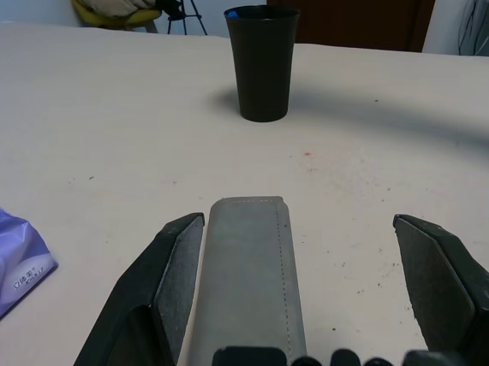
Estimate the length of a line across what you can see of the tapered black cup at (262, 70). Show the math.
True span: about 13.2 cm
Opposite edges: (262, 5), (262, 121)
Span in the image = 121 - 5 = 116 px
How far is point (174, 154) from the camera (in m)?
0.347
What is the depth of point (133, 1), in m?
1.381
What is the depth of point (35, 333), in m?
0.193
